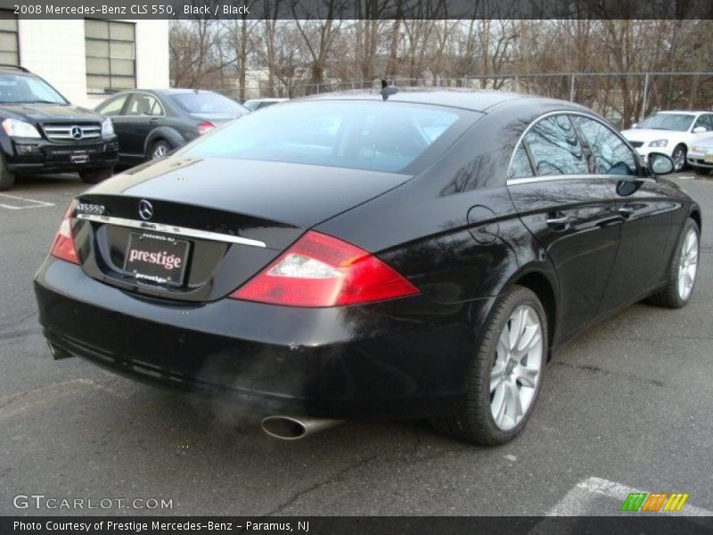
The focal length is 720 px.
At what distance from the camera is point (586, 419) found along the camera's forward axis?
3.53 meters

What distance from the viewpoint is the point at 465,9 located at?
34.1m

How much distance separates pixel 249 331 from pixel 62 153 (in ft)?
29.3

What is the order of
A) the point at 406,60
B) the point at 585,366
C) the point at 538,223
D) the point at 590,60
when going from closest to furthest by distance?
the point at 538,223, the point at 585,366, the point at 590,60, the point at 406,60

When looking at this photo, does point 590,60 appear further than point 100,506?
Yes

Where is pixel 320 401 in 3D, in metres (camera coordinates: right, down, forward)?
(-0.13, 0.47, 2.54)

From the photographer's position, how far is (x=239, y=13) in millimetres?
37750

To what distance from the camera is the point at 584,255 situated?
375 centimetres

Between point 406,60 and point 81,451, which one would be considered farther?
point 406,60

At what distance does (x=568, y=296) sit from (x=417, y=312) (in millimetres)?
1315

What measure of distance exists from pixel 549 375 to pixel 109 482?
2.43m

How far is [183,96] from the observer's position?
39.6 ft

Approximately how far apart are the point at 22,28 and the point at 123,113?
10065 millimetres

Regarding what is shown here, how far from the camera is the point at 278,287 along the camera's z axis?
99.6 inches

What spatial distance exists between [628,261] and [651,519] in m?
2.01

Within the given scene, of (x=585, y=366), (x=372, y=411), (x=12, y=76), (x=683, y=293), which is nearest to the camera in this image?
(x=372, y=411)

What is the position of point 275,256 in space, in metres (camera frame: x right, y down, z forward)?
(-0.29, -0.04, 2.56)

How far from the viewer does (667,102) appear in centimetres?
2447

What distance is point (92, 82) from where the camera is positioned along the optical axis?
2233cm

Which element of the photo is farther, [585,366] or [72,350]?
[585,366]

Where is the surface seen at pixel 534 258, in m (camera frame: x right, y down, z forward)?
(0.80, -0.04, 3.25)

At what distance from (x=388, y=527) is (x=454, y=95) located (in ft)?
7.31

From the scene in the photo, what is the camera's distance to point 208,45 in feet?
134
